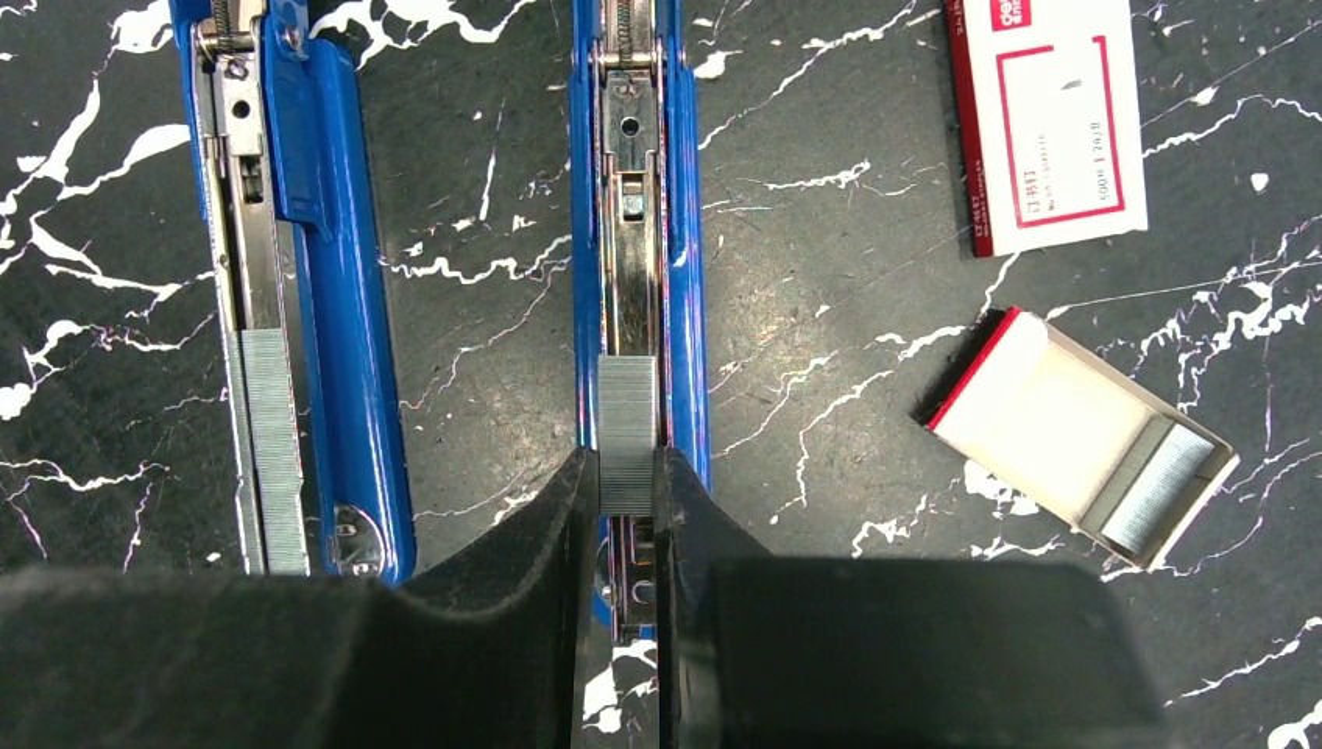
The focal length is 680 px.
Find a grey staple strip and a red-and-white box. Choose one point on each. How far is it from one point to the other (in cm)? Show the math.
Grey staple strip: pixel (625, 373), depth ≈ 14.6 cm
Red-and-white box: pixel (1043, 50), depth ≈ 16.2 cm
Gap in the image plane ≈ 12.8 cm
Depth gap = 16.2 - 14.6 = 1.6 cm
Total distance = √(gap in the image plane² + depth gap²) = √(12.8² + 1.6²) = 12.9 cm
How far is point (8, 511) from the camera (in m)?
0.192
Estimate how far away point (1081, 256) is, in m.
0.179
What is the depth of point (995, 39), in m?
0.163
